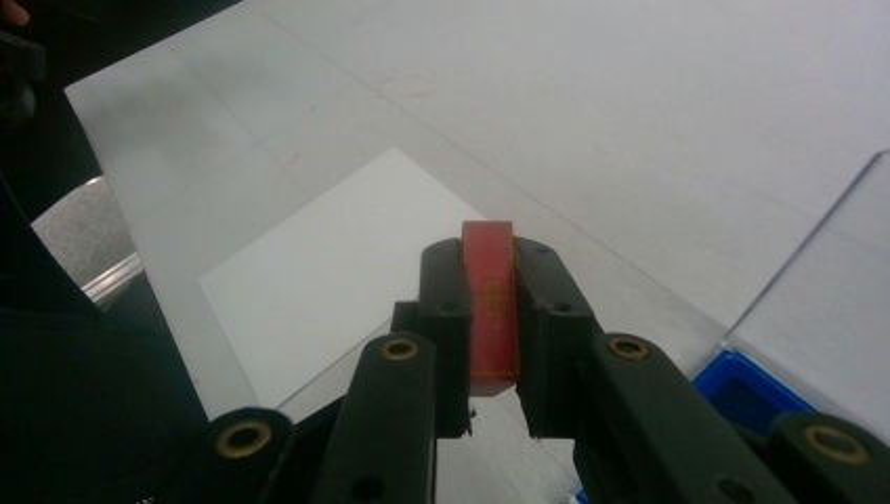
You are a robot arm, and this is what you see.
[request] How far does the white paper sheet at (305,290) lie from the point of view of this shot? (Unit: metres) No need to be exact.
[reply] 0.25 metres
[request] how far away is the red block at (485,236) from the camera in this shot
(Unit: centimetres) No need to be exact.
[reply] 11 centimetres
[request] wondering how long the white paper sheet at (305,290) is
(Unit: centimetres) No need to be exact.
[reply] 14 centimetres
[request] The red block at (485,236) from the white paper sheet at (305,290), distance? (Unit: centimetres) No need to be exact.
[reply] 17 centimetres
